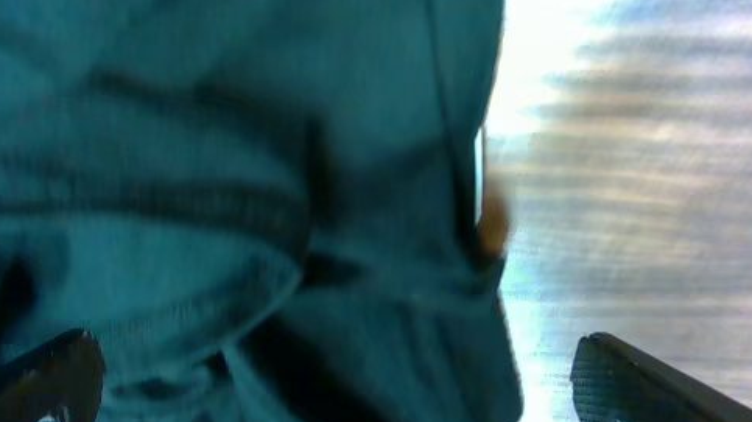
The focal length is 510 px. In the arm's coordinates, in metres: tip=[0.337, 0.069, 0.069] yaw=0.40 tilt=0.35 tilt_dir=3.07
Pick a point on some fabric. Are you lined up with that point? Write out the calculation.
Fabric: at (204, 59)
Where the gripper would land: (396, 246)
Error right in the image ≈ -0.065 m
Error up in the image ≈ 0.050 m
Image right, in the arm's axes = (cos(yaw), sin(yaw)) = (cos(0.40), sin(0.40)) = (0.921, 0.389)
Image up, in the arm's axes = (-sin(yaw), cos(yaw)) = (-0.389, 0.921)
Move = error right × image right + error up × image up = -0.065 × (0.921, 0.389) + 0.050 × (-0.389, 0.921) = (-0.079, 0.021) m
Target = tip + move = (0.337, 0.069) + (-0.079, 0.021) = (0.258, 0.090) m
Distance to move = √((-0.079)² + 0.021²) = 0.082 m
Lined up (within 0.02 m)? 0.082 ≥ 0.02, so no
